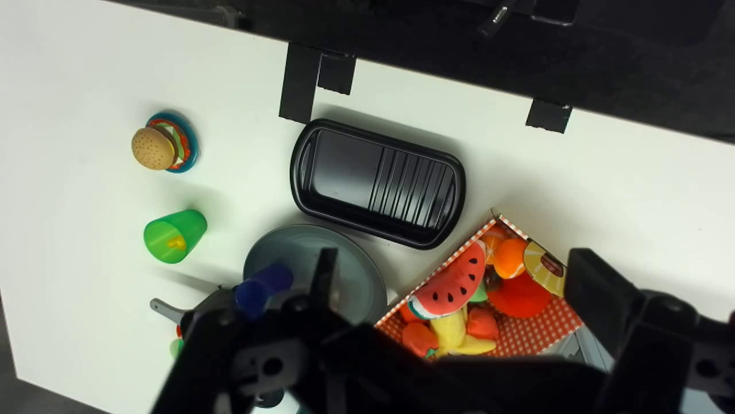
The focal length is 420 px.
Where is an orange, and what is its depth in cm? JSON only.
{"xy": [510, 259], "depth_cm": 53.4}
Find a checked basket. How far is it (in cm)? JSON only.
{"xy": [537, 333], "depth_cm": 58.0}
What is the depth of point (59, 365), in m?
1.006
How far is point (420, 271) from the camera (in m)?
0.678
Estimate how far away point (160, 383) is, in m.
0.945
